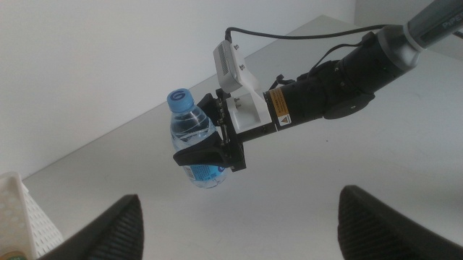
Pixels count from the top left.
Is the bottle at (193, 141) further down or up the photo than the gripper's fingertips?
up

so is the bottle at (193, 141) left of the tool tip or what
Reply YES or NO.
YES

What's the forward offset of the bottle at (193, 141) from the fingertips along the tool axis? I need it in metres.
0.285

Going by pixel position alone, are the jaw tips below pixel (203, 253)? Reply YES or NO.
NO

